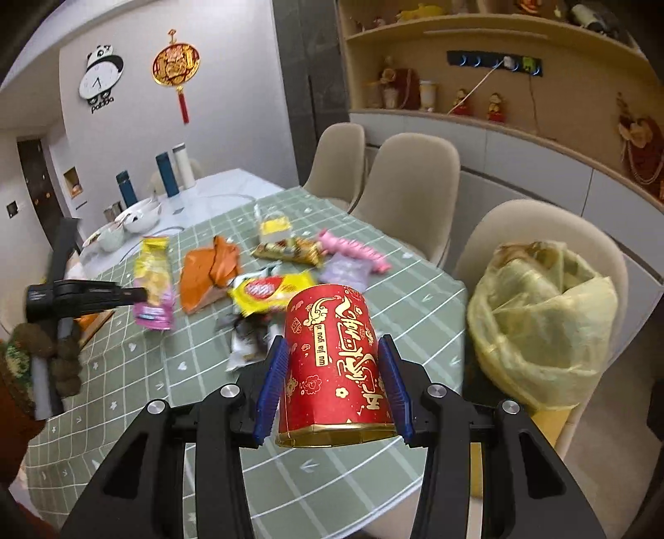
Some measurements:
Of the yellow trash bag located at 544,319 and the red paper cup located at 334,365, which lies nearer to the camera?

The red paper cup

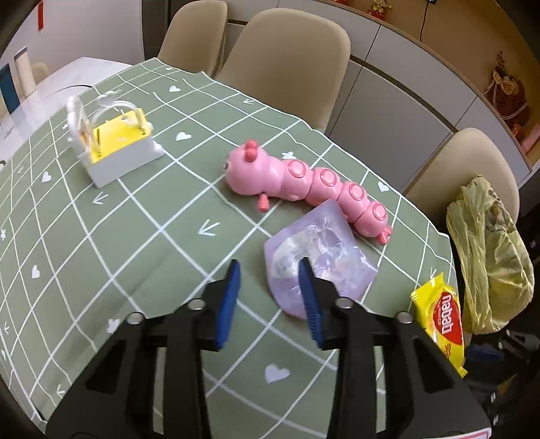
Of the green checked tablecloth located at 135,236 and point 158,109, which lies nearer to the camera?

The green checked tablecloth located at 135,236

